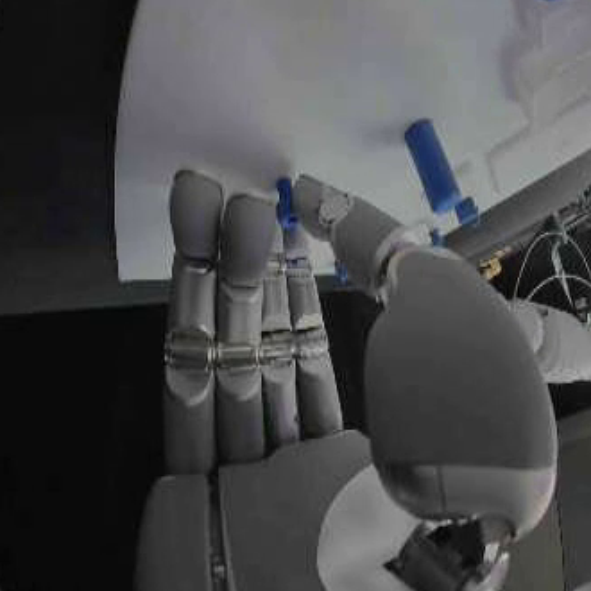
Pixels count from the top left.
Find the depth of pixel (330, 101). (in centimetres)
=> roughly 8.7 cm
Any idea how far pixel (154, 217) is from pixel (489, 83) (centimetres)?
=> roughly 20.0 cm
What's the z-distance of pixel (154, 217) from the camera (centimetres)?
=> roughly 12.6 cm
